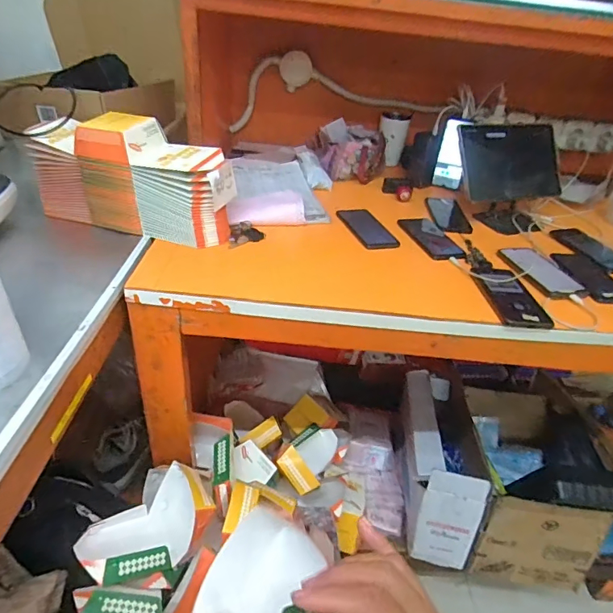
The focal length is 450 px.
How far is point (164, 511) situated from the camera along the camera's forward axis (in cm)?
79.0

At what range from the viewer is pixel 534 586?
1.01 m

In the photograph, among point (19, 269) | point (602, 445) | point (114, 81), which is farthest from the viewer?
point (602, 445)

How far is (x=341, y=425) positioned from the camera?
3.848 ft

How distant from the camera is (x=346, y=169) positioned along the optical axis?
113.4 centimetres

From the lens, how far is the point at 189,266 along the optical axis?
0.76 m

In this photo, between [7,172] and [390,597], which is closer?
[390,597]

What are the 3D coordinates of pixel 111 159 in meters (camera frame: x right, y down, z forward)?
(-0.315, -0.238, 0.731)

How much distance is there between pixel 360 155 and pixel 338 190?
0.10 meters

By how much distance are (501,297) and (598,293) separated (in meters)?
0.20

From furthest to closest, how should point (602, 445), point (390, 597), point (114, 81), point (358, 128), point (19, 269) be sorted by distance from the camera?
point (358, 128)
point (602, 445)
point (114, 81)
point (19, 269)
point (390, 597)

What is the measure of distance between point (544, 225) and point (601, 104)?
1.763 ft

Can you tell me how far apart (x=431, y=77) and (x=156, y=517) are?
1.19 m

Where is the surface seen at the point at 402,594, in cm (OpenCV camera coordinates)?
(5.0, 15.1, 23.6)

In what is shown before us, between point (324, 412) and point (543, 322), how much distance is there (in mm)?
620

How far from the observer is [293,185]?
103.4cm

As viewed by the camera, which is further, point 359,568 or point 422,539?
point 422,539

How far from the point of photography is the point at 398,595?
0.770 feet

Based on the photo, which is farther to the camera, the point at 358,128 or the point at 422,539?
the point at 358,128

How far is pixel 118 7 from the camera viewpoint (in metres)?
1.01

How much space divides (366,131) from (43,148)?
0.76 metres

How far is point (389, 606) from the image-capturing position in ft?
0.75

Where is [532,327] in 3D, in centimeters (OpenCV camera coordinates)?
(34.8, 3.3, 69.5)
